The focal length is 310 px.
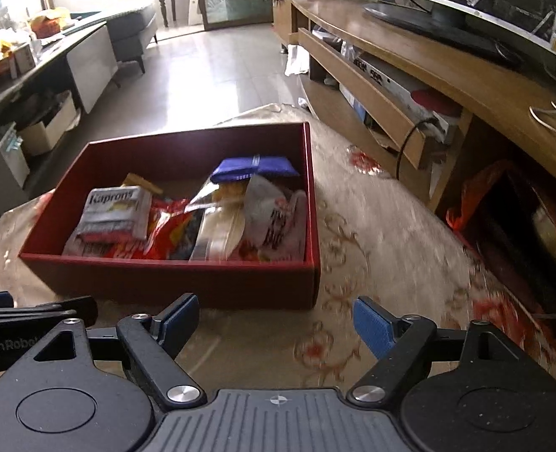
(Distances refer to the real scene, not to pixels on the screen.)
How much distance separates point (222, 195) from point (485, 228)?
370mm

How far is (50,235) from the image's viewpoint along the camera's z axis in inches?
10.43

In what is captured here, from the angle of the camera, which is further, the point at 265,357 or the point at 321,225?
the point at 321,225

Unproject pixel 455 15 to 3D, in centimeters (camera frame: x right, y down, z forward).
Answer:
(42.1, -50.2, 53.3)

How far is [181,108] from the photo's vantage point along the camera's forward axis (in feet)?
3.738

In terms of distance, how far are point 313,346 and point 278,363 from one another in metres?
0.030

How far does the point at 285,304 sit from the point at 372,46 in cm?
39.9

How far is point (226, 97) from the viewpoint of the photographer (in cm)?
117.5

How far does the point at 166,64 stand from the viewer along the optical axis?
62.56 inches

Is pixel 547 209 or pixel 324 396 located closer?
pixel 324 396

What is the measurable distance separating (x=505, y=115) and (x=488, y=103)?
0.086 feet

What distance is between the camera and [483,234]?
391 mm

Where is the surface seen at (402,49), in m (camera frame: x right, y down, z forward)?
(0.189, -0.269, 0.397)

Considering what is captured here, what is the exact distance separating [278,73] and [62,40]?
1.080 metres

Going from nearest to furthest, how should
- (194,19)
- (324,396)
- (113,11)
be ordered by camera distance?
(324,396) → (113,11) → (194,19)

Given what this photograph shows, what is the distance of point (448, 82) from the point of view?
0.994 ft

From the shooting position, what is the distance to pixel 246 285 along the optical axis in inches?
8.77

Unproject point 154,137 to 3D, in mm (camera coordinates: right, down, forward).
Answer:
(-140, -101, 329)

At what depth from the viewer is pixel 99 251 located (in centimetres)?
26.6

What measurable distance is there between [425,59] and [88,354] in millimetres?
480

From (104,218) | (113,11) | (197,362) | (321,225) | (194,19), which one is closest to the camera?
(197,362)

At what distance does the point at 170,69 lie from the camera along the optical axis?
1.508 metres
